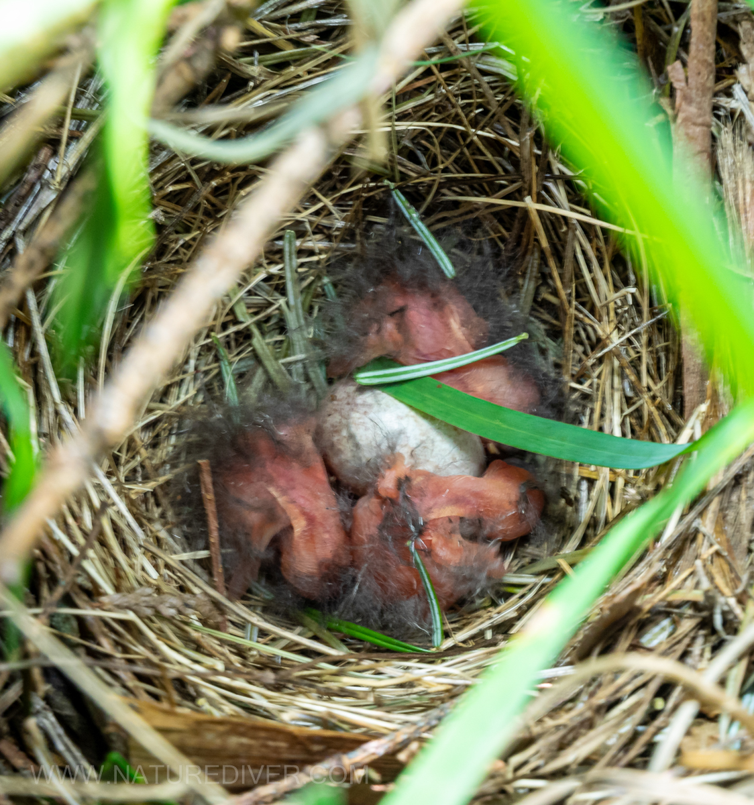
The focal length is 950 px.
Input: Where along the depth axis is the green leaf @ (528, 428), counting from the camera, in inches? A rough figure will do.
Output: Approximately 4 inches.
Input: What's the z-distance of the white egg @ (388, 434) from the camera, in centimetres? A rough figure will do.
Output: The depth is 11 centimetres.
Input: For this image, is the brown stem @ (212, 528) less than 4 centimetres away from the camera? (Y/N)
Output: N
